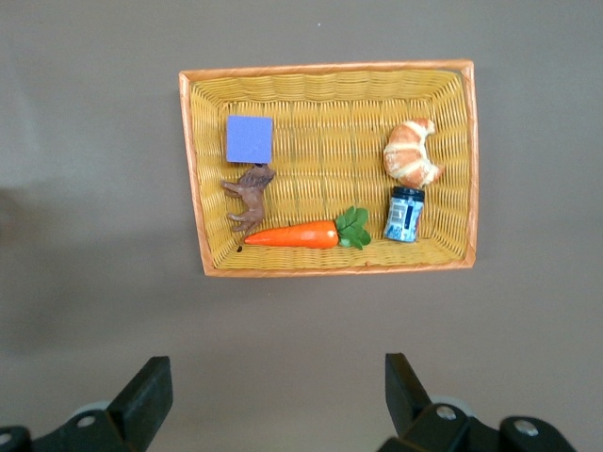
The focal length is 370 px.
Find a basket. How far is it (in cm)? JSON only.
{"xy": [334, 113], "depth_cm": 54.5}
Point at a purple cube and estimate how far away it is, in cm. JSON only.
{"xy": [248, 132], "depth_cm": 48.5}
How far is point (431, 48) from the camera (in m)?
0.53
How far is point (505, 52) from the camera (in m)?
0.53
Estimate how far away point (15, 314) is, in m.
0.58
